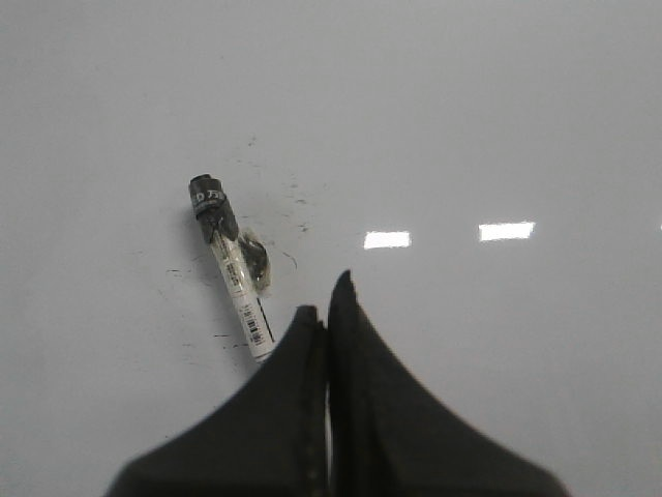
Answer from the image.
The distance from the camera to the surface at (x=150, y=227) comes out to 0.325 m.
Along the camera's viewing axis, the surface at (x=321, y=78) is 0.336 m out.
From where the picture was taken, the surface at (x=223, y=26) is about 0.338 m away.
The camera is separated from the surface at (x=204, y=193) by 0.298 m.
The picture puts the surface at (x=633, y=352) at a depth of 0.316 m.
